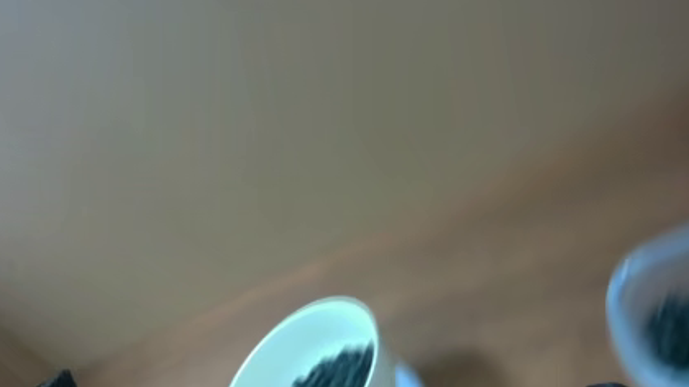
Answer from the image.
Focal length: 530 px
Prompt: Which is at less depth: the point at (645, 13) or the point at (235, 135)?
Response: The point at (645, 13)

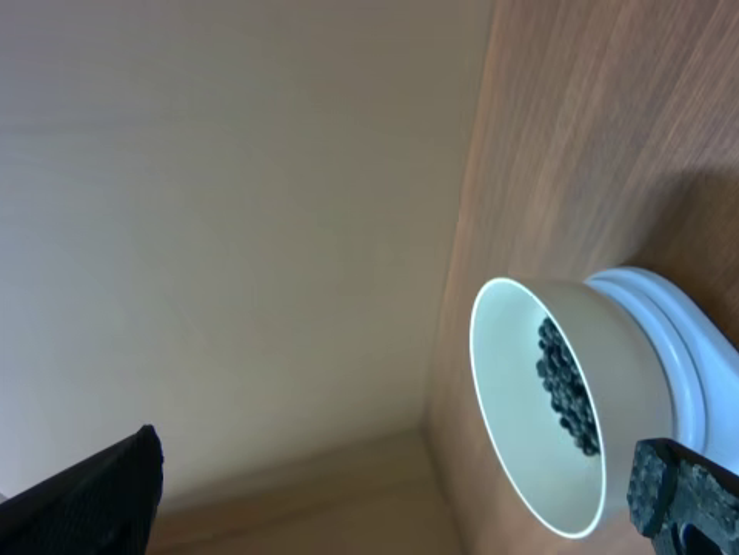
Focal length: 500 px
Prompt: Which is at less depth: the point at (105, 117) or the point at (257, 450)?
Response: The point at (105, 117)

